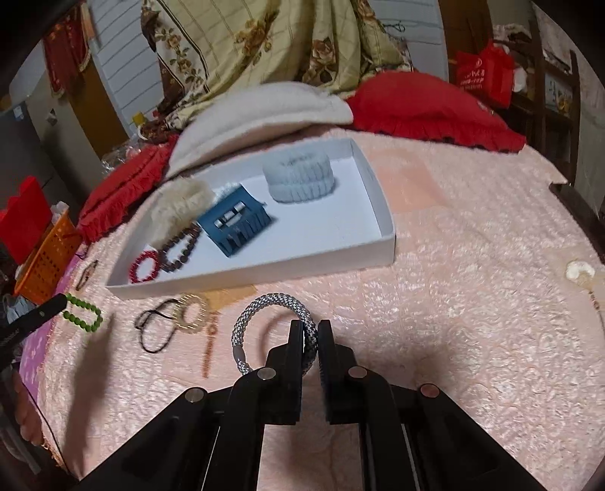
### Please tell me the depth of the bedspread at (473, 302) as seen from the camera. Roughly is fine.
6 inches

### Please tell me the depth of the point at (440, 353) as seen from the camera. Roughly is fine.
5 inches

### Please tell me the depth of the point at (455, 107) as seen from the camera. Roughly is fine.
11 inches

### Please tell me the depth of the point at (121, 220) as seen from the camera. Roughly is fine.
16 inches

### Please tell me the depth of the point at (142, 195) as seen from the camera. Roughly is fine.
15 inches

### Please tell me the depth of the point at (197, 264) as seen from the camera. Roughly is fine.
9 inches

